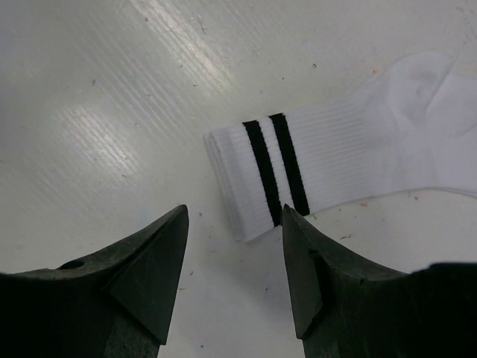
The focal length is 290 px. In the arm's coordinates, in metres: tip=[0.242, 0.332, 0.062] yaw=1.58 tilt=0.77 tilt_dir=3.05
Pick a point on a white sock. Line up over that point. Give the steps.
White sock: at (317, 158)
Spot straight below the gripper: (230, 195)
Gap right in the picture ≈ 0.060 m
Gap up in the picture ≈ 0.025 m
Picture right, in the arm's axes = (cos(yaw), sin(yaw)) = (cos(1.58), sin(1.58)) = (-0.009, 1.000)
Picture up, in the arm's axes = (-sin(yaw), cos(yaw)) = (-1.000, -0.009)
Move = gap right × picture right + gap up × picture up = 0.060 × (-0.009, 1.000) + 0.025 × (-1.000, -0.009) = (-0.026, 0.060) m
New position = tip + move = (0.242, 0.332) + (-0.026, 0.060) = (0.216, 0.392) m
Length of the move = √((-0.026)² + 0.060²) = 0.065 m
Already lined up (within 0.02 m)? 0.065 ≥ 0.02, so no
